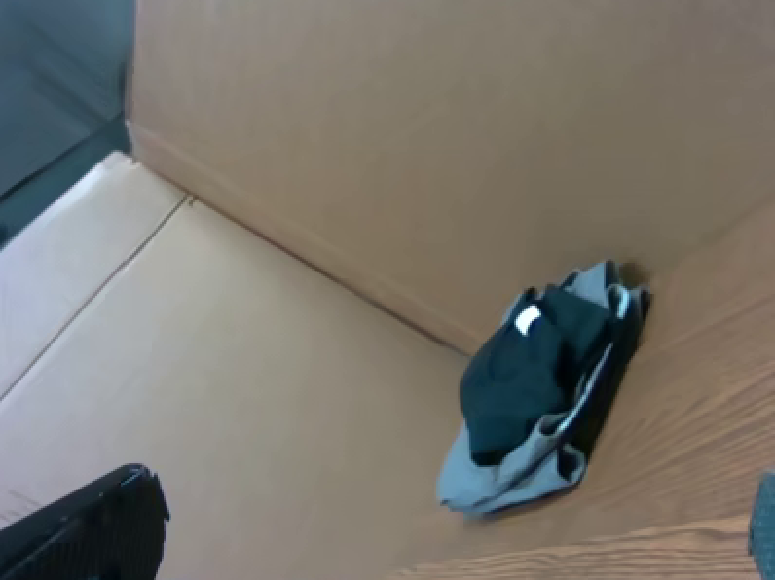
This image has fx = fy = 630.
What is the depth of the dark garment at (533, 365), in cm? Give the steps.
Physical size ~ 21.0 cm
Edges: (472, 444), (585, 300)
Size in pixels = sqrt((585 - 472)**2 + (444 - 300)**2) = 183 px
Distance = focal length * physical size / size in pixels = 630 * 21.0 / 183 = 72.3 cm
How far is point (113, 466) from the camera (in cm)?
95.6
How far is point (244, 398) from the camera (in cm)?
104.2
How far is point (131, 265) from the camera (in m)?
1.065
